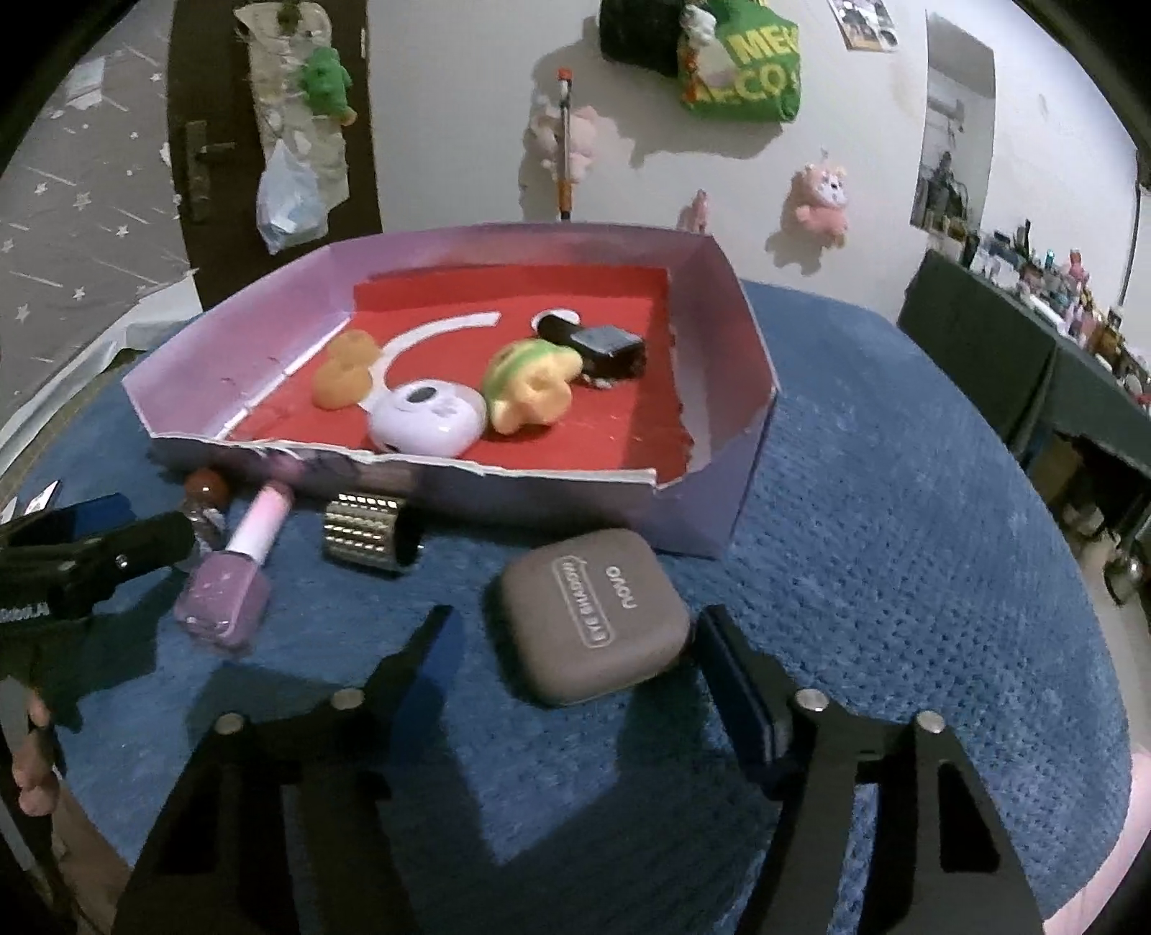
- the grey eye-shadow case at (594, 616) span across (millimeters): 47
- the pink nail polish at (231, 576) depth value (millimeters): 119
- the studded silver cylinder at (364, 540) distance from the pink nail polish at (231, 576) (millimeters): 55
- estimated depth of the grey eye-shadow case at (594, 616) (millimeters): 115
